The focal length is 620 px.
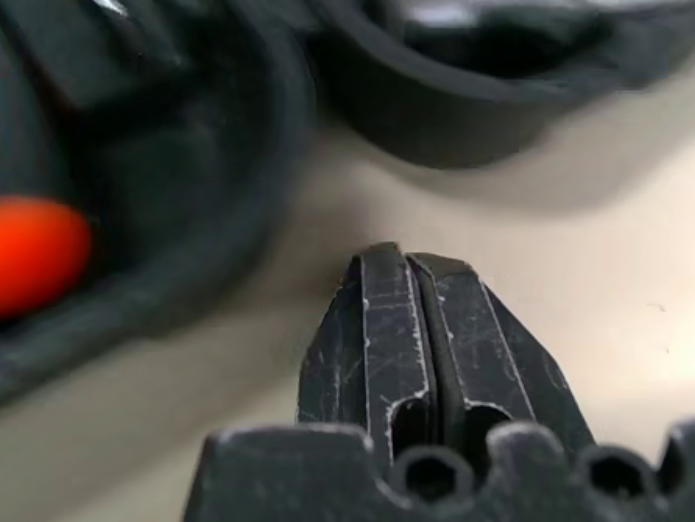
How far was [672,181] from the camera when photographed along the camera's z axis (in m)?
0.116

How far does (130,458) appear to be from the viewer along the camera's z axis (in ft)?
0.292

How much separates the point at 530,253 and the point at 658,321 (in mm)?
25

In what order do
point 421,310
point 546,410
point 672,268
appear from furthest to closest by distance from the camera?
point 672,268, point 421,310, point 546,410

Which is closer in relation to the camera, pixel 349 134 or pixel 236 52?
pixel 236 52

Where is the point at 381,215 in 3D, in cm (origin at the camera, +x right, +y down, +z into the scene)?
(0.6, -0.8, 10.7)

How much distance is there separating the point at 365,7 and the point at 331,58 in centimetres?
1.1

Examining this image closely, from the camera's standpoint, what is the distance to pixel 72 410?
92 mm

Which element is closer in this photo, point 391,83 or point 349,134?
point 391,83

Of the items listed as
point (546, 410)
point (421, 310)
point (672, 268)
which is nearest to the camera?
point (546, 410)

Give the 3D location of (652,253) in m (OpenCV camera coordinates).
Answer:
(0.055, -0.002, 0.109)

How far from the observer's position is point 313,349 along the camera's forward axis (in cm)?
8.2

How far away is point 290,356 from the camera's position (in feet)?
0.303

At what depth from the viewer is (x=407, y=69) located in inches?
3.55

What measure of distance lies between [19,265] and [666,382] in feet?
0.328

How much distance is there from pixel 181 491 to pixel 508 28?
0.089 meters

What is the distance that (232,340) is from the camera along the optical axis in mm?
95

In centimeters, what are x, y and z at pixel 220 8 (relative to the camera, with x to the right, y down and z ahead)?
(-1.9, -3.9, 9.3)

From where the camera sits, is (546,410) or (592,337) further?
(592,337)

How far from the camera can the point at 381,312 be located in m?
0.085

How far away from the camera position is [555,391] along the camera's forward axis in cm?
6.7

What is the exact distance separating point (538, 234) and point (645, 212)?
2.2 centimetres

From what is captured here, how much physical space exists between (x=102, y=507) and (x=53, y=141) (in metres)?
0.054
